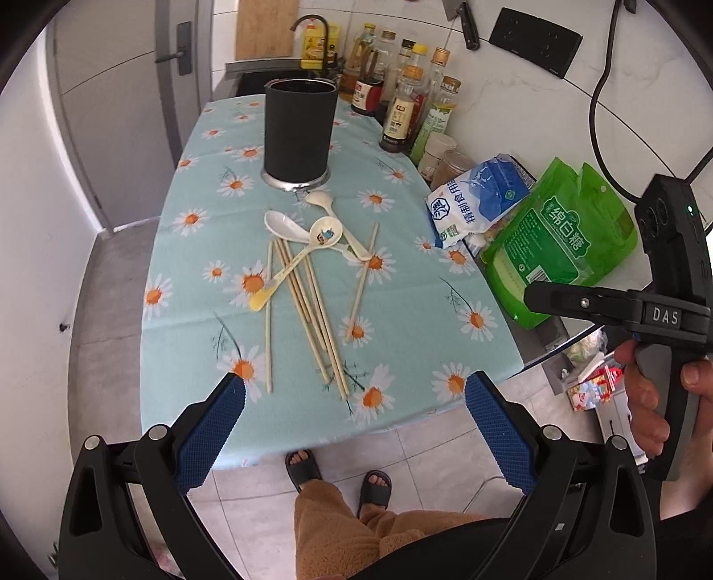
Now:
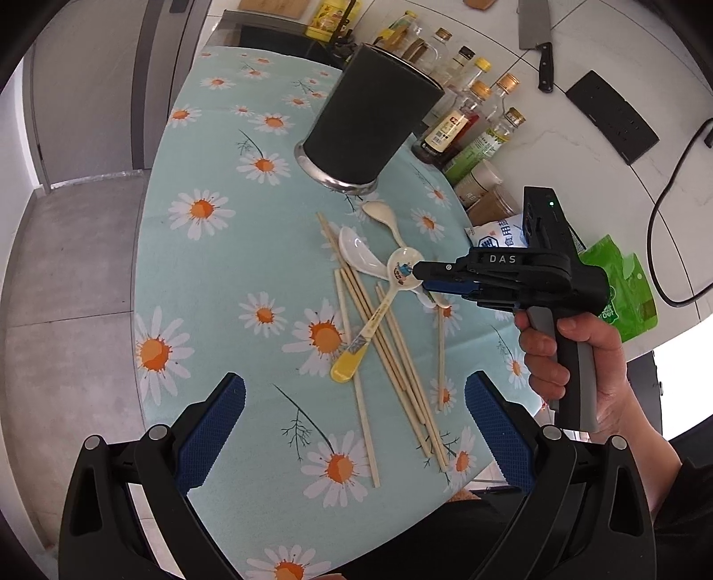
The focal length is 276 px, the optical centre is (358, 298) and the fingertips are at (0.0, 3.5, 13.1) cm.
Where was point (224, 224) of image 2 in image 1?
[202, 225]
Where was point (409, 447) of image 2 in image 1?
[308, 369]
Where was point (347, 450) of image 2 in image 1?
[251, 358]
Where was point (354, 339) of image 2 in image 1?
[269, 282]
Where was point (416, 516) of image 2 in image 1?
[310, 436]
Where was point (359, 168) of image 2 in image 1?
[300, 170]
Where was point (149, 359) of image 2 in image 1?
[150, 299]
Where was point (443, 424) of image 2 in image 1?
[350, 356]
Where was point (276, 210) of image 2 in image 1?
[237, 212]
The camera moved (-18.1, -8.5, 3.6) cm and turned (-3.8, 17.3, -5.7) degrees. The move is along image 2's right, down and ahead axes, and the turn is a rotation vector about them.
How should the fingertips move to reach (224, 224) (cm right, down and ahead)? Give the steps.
In image 1: (202, 225)
Lens distortion: too large to triangulate
Depth ~ 21.8 cm
Right of the camera ~ -11.9 cm
Down from the camera ~ -6.6 cm
From the fingertips = (right, down, depth) - fingertips = (-11.9, -6.6, 21.8) - (0.0, 3.5, 13.1) = (-11.9, -10.1, 8.7) cm
Would the fingertips close on that exact spot? no
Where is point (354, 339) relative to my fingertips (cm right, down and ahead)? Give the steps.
In image 1: (269, 282)
Lens distortion: small
Without the rotation = (269, 282) rotated by (3.8, -17.3, 5.7) degrees = (166, 244)
Parallax in x = 166 - 354 = -188 px
Pixels from centre = 166 - 358 = -192 px
Depth = (focal length * move right - pixels from centre * move ahead) / parallax = (276 * (-18.1) - (-192) * 3.6) / (-188) = (-4995.6 - (-691.2)) / (-188) = -4304.4 / (-188) = 22.9 cm
Right of the camera = (x - centre x) * depth / focal length = (354 - 358) * 22.9 / 276 = -0.3 cm
Down from the camera = (y - centre y) * depth / focal length = (339 - 298) * 22.9 / 276 = 3.4 cm
From the fingertips = (right, down, depth) - fingertips = (-0.3, 3.4, 22.9) - (0.0, 3.5, 13.1) = (-0.3, -0.1, 9.8) cm
Would the fingertips close on that exact spot? no
